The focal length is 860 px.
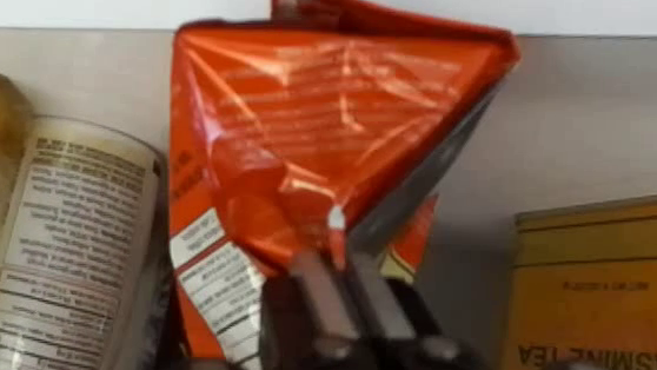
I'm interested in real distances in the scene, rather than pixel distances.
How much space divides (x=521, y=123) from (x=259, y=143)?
9.5 cm

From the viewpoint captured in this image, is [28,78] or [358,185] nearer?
[358,185]

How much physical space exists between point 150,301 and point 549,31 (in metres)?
0.18

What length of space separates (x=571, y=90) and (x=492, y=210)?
0.11m

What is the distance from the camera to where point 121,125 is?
29.6cm

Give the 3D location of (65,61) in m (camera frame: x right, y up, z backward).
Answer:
(-0.077, 0.037, -0.248)

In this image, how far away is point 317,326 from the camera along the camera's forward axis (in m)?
0.14

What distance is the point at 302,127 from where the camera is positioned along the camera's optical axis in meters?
0.17

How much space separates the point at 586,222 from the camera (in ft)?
0.96

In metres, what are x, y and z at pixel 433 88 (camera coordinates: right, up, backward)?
(0.018, 0.017, -0.164)

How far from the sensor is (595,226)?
28.8 centimetres

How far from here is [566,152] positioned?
0.25 meters

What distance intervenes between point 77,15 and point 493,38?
113mm

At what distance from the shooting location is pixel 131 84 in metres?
0.26

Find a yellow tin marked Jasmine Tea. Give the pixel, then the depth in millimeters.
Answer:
[642,299], 266 millimeters

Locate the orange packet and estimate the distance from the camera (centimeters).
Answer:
[323, 133], 16.5 centimeters

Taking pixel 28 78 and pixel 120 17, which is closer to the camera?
pixel 120 17

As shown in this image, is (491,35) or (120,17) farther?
(120,17)

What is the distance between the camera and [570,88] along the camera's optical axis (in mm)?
212

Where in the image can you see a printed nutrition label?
(62,262)
